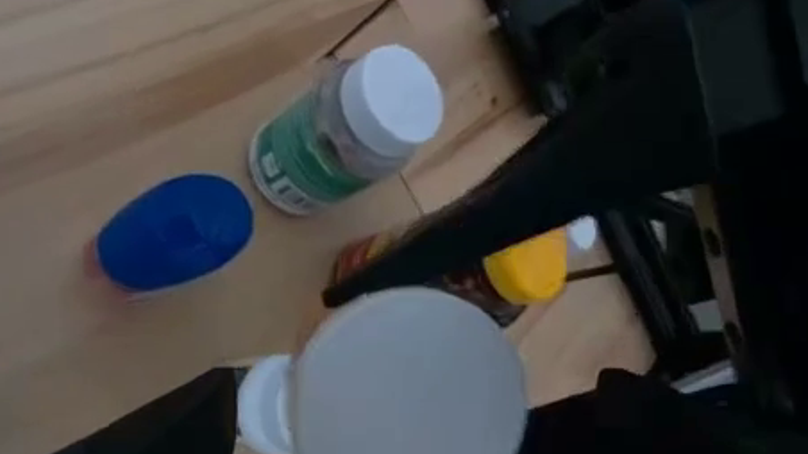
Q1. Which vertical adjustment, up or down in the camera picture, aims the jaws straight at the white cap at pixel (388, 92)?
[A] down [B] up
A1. B

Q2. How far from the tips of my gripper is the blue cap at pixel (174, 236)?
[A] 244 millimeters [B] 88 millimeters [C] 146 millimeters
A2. C

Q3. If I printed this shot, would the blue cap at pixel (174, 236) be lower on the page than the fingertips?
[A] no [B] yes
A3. A

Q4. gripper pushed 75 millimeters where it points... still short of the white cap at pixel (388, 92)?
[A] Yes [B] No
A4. A

